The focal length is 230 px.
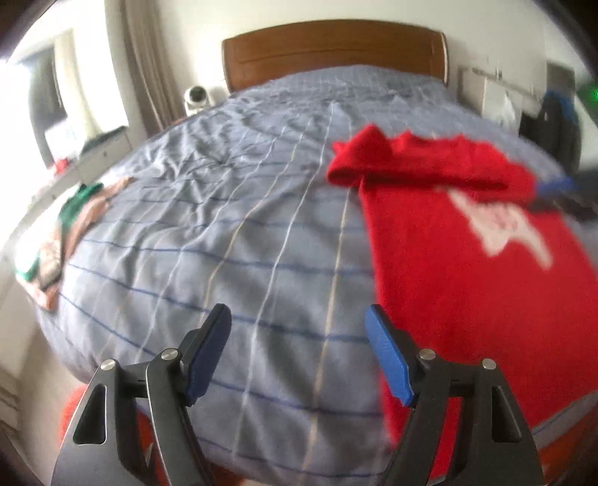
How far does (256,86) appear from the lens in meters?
1.446

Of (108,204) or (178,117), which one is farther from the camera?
(178,117)

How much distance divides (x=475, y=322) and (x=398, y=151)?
1.035 feet

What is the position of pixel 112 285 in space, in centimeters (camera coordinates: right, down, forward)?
(-21.0, 4.2, 19.7)

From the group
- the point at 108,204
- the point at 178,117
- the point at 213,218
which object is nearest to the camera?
the point at 213,218

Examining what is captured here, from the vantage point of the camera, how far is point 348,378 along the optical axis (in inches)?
5.17

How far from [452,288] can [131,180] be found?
0.627 metres

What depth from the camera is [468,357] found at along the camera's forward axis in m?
0.112

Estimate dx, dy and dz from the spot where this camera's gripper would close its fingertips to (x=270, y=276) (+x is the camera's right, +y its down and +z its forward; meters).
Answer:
(-0.023, -0.012, 0.058)

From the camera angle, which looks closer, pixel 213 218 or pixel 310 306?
pixel 310 306

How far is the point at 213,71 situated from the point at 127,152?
1.106 m

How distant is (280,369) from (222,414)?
0.055 m

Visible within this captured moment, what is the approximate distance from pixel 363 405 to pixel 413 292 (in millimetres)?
89

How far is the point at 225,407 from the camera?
0.417ft

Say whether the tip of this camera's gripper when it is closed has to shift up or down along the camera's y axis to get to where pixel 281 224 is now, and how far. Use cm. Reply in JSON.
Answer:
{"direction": "up", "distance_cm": 5.8}

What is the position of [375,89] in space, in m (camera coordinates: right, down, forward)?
(0.441, -0.897, 1.024)

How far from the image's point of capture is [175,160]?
1.508 ft

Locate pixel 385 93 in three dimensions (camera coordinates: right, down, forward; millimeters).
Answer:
(480, -844, 989)

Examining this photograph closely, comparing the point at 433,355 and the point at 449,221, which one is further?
the point at 449,221

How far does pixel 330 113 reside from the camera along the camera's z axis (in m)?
0.600

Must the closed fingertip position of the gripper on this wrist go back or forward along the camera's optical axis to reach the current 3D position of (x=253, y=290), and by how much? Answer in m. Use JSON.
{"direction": "forward", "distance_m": 0.050}

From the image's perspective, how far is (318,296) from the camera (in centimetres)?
17.0

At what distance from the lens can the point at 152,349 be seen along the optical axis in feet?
0.496

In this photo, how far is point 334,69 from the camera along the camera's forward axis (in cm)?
118.6

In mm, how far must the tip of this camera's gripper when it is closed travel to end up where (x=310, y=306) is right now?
38

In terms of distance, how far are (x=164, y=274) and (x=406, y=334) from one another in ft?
0.696

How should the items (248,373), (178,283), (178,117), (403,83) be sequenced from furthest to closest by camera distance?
1. (178,117)
2. (403,83)
3. (178,283)
4. (248,373)
